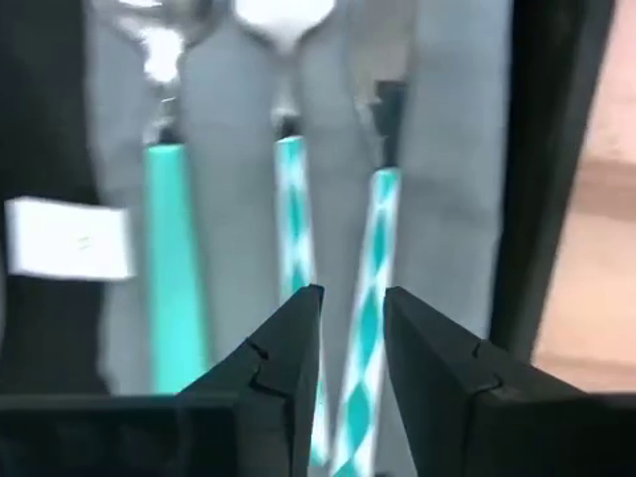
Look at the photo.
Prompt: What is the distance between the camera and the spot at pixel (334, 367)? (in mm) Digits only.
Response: 162

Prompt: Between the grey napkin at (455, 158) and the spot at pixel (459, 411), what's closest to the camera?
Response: spot at pixel (459, 411)

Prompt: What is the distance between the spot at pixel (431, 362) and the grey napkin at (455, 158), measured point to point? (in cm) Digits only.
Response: 8.4

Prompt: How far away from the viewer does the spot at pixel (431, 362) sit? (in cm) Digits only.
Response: 7.3

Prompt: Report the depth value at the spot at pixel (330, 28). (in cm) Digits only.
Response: 13.0

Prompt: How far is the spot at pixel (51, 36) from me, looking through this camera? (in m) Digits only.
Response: 0.135

